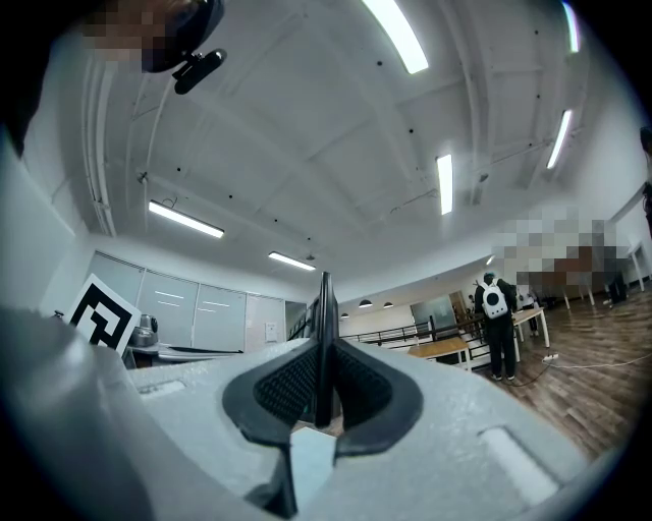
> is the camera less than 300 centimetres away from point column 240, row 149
yes
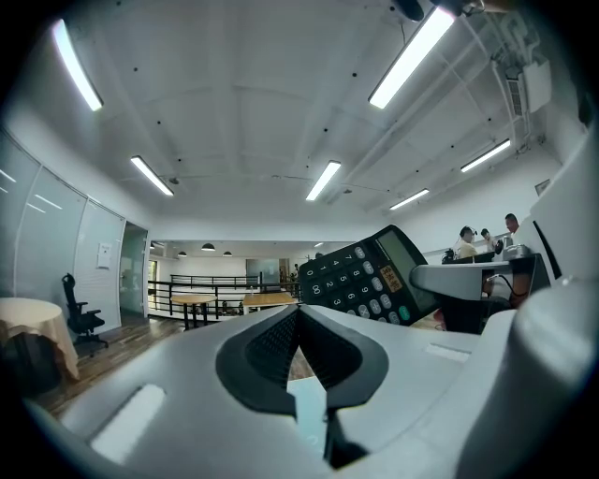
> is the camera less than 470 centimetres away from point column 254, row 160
yes
